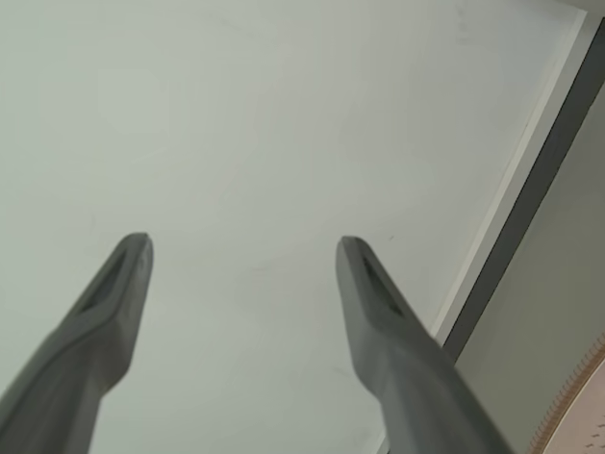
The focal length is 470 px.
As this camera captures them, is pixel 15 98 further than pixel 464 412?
Yes

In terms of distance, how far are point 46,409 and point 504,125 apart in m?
0.652

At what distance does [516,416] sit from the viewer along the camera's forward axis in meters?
0.711

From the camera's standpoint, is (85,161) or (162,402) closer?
(85,161)

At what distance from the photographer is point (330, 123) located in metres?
0.582

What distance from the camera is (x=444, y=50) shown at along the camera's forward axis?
1.834 feet

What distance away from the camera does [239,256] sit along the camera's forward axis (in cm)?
66.5

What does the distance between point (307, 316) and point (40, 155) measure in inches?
17.59

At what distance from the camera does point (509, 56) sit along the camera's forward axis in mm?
578

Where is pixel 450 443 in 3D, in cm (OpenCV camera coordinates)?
(2.0, 3.0, 6.8)

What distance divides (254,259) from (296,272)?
0.068 m

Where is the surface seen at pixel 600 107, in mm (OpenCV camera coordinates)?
(372, -151, 622)

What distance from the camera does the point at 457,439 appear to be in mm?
68

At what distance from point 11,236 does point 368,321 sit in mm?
642

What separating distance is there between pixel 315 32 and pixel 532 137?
31.7cm

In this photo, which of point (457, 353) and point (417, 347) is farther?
point (457, 353)

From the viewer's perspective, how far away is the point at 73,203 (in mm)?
578

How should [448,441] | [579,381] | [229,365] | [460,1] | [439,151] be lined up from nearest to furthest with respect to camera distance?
[448,441], [579,381], [460,1], [439,151], [229,365]

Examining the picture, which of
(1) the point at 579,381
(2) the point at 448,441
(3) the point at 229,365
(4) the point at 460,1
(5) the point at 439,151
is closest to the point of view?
(2) the point at 448,441

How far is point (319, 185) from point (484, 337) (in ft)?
1.303

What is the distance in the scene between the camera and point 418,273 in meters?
0.736

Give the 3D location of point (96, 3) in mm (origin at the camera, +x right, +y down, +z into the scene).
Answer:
(-215, -235, 466)

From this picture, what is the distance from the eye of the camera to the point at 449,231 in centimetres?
70.0
